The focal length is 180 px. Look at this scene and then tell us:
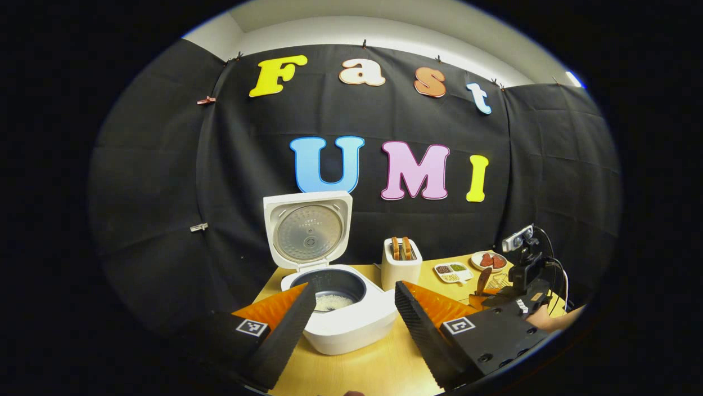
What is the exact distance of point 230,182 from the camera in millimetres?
715

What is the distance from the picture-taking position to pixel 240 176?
2.356 feet

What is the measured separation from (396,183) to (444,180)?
261 millimetres

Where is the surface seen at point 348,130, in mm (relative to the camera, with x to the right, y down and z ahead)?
(-11, -333, 742)

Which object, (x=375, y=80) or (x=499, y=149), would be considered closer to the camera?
(x=375, y=80)

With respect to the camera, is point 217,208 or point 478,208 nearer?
point 217,208

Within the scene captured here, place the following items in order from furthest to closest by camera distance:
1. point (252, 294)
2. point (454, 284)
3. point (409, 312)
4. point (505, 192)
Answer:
point (505, 192) > point (252, 294) > point (454, 284) > point (409, 312)

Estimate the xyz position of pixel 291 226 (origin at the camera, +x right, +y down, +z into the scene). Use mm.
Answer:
(-152, 82, 433)

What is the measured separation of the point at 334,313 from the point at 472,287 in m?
0.575

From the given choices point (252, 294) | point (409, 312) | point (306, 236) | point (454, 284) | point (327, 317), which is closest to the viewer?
point (409, 312)

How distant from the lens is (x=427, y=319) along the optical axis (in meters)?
0.074

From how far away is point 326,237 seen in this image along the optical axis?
0.499 meters

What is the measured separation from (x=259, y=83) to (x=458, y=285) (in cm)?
137.6

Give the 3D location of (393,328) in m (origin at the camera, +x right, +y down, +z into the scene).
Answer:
(0.117, 0.399, 0.360)

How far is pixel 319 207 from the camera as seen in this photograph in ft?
1.477

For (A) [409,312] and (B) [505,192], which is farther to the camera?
(B) [505,192]

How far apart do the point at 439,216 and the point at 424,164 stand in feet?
1.005

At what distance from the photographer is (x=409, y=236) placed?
838 millimetres

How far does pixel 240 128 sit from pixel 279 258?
70.2 cm

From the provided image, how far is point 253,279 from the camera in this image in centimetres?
78.1

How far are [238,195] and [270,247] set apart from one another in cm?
47.7

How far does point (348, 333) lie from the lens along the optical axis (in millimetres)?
236

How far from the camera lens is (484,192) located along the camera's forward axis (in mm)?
854
